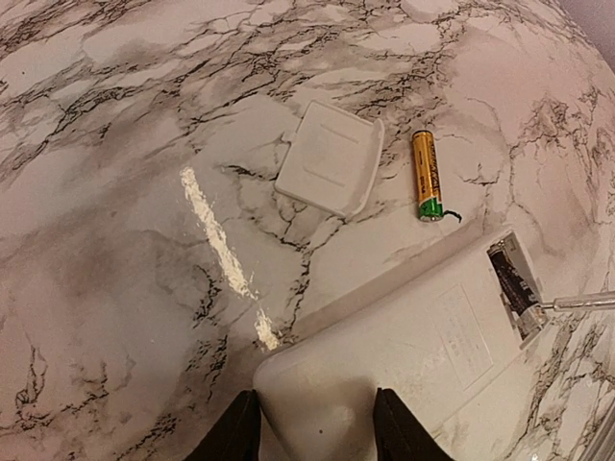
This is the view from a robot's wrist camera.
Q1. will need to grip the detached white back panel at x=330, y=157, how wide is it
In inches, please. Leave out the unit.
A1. 1.5

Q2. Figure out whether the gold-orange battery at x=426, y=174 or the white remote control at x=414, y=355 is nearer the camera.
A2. white remote control

